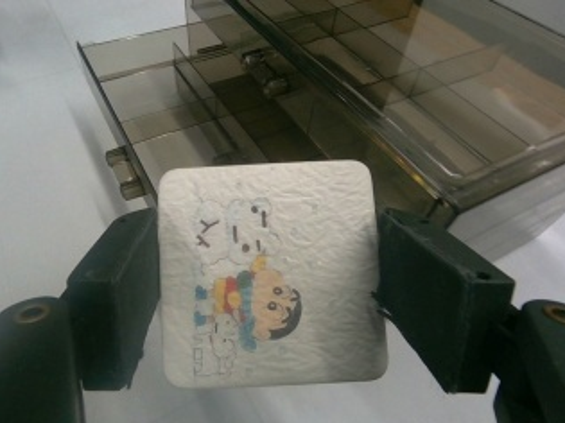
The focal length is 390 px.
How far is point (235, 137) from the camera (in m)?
0.234
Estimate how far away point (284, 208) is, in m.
0.091
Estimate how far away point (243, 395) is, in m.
0.187
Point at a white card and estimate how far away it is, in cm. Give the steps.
Location: (273, 321)
Endpoints: (266, 166), (276, 384)
Apparent span = sqrt((276 - 266)**2 + (384 - 166)**2) = 218 px
True span ~ 4.9 cm
Distance = focal length * true span / apparent span = 390 * 4.9 / 218 = 8.8 cm
